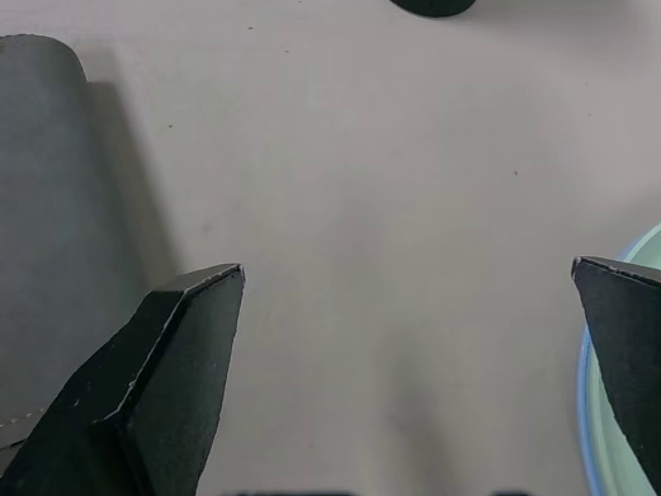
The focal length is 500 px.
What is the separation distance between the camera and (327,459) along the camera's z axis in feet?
0.54

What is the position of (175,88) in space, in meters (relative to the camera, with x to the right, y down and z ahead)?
(-0.069, -0.071, 0.222)

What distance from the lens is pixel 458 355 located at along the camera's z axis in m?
0.18

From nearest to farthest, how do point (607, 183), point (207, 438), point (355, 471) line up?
1. point (207, 438)
2. point (355, 471)
3. point (607, 183)

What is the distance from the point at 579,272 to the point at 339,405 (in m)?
0.10

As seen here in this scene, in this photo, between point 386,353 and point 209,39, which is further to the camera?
point 209,39

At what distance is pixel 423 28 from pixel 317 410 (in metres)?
0.19

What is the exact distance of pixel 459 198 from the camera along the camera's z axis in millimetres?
210

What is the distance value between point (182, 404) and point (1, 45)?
191mm

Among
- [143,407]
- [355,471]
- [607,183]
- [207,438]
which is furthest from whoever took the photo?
[607,183]

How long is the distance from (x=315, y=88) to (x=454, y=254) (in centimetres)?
10.0

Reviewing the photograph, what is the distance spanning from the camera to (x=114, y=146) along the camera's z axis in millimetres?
206

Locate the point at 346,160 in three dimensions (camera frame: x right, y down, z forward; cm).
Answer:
(0.7, -3.8, 21.3)

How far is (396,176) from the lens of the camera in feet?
0.69

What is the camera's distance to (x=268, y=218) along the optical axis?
19.7cm

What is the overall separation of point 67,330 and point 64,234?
3.4 centimetres

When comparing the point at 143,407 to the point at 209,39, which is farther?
the point at 209,39

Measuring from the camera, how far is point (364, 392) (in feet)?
0.57

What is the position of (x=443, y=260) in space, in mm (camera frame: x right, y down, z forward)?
(45, 5, 197)

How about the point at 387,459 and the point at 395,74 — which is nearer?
the point at 387,459

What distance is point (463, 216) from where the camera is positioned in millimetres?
206

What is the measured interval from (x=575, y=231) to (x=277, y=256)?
12.7 cm

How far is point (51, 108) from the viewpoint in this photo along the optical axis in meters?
0.19
